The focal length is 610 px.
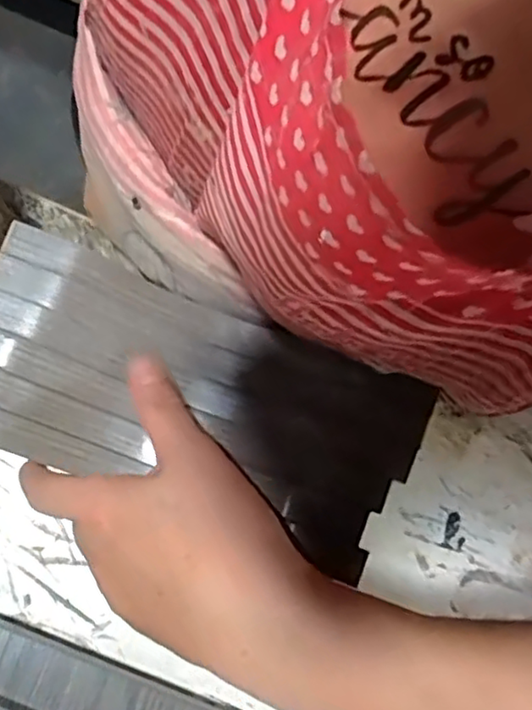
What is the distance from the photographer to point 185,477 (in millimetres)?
223

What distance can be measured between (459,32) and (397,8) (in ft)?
0.055

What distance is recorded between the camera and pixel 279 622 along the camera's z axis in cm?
18.3

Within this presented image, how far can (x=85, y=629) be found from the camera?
347mm

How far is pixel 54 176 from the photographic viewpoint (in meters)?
1.574

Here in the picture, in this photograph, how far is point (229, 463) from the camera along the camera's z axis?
231mm

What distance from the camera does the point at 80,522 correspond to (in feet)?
0.775

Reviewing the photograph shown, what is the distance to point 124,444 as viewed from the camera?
0.851 ft

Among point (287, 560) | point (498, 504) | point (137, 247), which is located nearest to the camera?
point (287, 560)

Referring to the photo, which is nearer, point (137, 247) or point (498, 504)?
point (137, 247)

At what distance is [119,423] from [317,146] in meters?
0.151

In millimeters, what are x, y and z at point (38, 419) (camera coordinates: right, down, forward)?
(-97, 29, 243)

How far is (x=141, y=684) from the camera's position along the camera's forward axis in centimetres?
32.0

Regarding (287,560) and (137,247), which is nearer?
(287,560)

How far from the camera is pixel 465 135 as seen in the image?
183 millimetres

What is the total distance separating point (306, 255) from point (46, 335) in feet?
0.395

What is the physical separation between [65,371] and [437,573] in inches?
10.94

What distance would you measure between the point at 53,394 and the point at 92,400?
1.7cm

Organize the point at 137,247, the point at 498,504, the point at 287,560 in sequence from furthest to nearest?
the point at 498,504
the point at 137,247
the point at 287,560

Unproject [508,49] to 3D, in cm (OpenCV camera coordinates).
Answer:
(5.5, -7.1, 16.4)

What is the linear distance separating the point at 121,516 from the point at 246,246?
0.108 metres

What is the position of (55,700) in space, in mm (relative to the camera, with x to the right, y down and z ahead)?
(-118, 192, 309)
